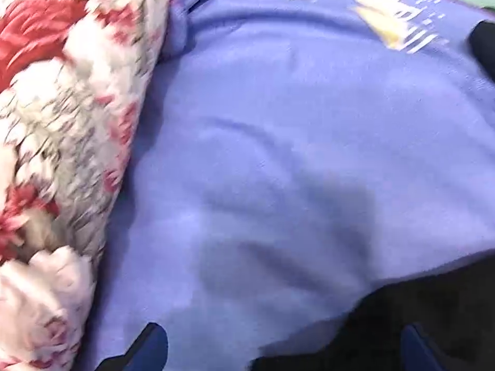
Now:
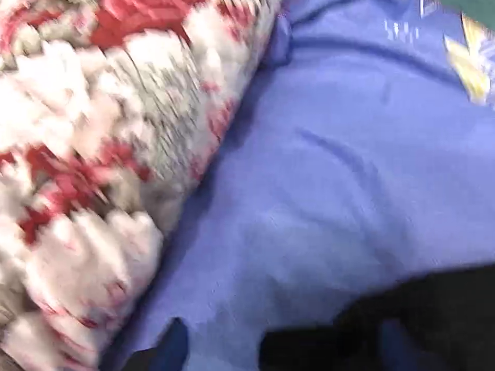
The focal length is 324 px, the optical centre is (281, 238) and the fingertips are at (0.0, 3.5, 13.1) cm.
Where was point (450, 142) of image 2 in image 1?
[372, 99]
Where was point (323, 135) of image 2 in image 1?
[235, 119]
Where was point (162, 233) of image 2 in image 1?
[88, 256]
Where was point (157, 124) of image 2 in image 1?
[54, 157]
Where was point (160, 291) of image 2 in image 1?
[105, 307]
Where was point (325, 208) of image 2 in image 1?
[245, 194]
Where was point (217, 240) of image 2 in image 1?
[151, 243]
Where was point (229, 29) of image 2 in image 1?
[113, 35]
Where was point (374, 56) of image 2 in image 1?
[277, 22]
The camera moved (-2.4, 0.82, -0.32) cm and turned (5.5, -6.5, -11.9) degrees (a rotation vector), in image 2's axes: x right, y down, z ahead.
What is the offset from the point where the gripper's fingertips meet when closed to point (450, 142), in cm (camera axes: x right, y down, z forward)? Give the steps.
Match in image 1: (372, 99)
Lens distortion: too large to triangulate
Estimated depth ≈ 20.6 cm
Right of the camera ≈ 12.3 cm
Down from the camera ≈ -7.0 cm
From the fingertips = (right, down, depth) - fingertips = (12.3, -7.0, 20.6) - (0.0, 3.5, 13.1) = (12.3, -10.5, 7.5) cm
Between the fingers? no
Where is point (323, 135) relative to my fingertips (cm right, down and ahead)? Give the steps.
Match in image 1: (235, 119)
Lens distortion: too large to triangulate
Estimated depth ≈ 22.5 cm
Right of the camera ≈ 3.0 cm
Down from the camera ≈ -7.4 cm
From the fingertips = (right, down, depth) - fingertips = (3.0, -7.4, 22.5) - (0.0, 3.5, 13.1) = (3.0, -10.9, 9.4) cm
Between the fingers? no
